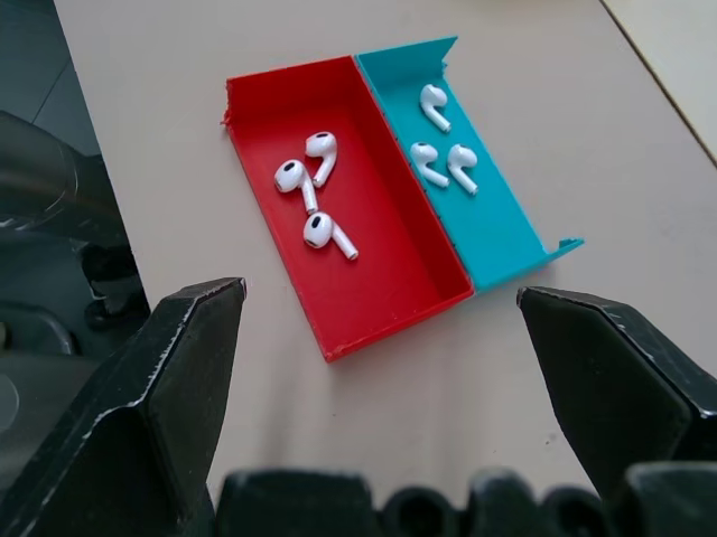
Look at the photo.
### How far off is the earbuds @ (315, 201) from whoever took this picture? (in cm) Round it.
23 cm

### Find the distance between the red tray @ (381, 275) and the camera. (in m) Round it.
0.23 m

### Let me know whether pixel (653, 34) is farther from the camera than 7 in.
yes

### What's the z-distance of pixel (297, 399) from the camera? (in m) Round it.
0.20 m

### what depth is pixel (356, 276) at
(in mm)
227 mm

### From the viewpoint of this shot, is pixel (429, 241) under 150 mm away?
no

